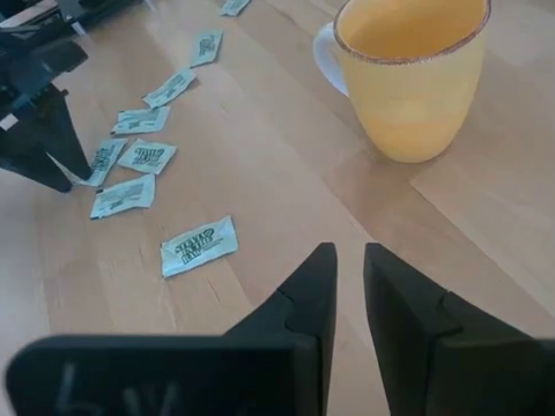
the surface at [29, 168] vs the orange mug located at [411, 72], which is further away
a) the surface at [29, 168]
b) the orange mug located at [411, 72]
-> a
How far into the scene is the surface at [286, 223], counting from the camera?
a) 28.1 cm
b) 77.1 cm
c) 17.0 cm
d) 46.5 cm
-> a
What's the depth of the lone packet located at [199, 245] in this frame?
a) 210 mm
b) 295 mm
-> b
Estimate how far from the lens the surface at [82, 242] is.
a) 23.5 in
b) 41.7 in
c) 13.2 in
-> c
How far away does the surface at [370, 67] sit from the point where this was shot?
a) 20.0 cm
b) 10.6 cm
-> a
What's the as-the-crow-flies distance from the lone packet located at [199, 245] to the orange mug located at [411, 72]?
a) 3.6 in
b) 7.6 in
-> b
